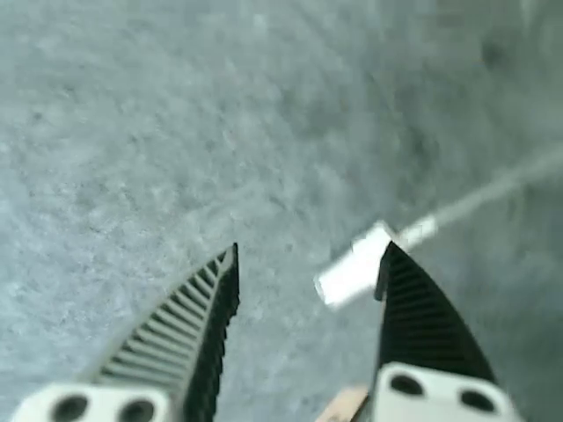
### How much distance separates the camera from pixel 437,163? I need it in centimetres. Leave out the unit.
17.0

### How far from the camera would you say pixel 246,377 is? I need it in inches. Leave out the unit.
8.3

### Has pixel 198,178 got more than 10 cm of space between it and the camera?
yes

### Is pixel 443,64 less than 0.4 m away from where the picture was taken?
yes

